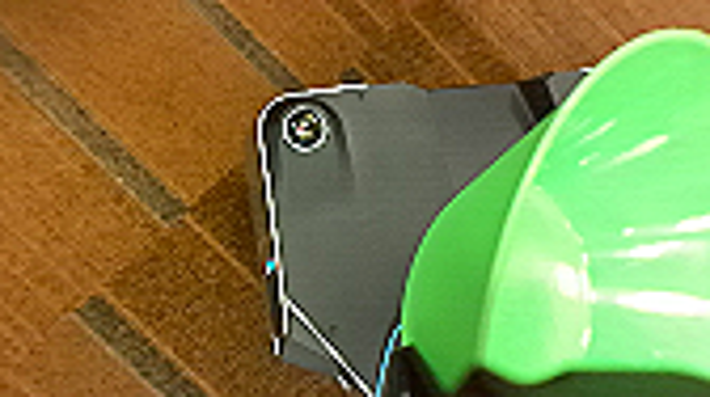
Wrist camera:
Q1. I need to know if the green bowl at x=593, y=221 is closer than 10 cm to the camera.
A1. no

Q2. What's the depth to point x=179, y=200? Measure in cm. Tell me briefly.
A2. Maybe 70.1 cm.

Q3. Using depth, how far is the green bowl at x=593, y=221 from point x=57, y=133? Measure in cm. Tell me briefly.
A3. It comes to 82.2 cm.

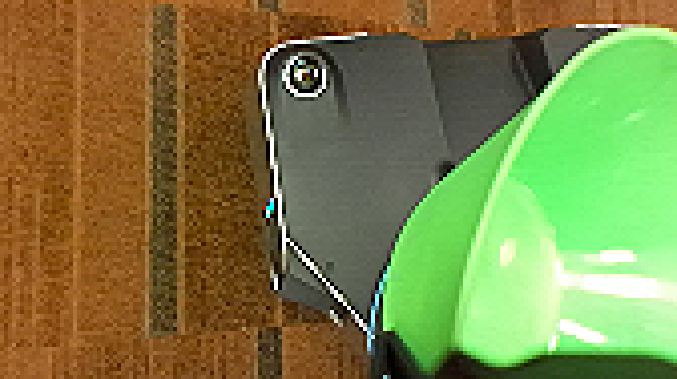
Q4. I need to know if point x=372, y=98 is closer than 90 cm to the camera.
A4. yes

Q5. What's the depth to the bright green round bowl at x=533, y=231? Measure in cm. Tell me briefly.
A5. Maybe 17.5 cm.

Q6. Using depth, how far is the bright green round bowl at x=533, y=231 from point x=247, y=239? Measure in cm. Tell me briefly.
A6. It comes to 59.9 cm.

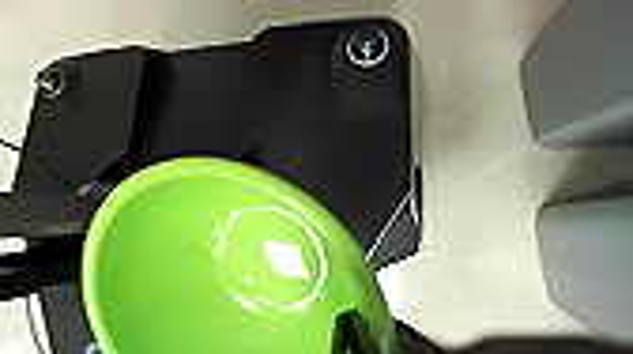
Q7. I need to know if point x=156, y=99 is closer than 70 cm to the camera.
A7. yes

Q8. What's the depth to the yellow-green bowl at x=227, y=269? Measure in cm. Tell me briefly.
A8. Maybe 16.9 cm.

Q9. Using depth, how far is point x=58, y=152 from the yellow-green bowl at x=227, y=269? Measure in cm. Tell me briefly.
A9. It comes to 55.7 cm.

